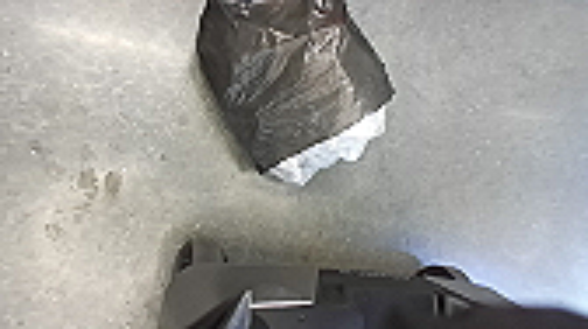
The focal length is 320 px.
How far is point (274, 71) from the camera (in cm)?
50.0
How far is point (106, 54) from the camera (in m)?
0.57
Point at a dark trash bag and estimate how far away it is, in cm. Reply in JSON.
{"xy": [292, 68], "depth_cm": 49.5}
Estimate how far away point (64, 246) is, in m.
0.56
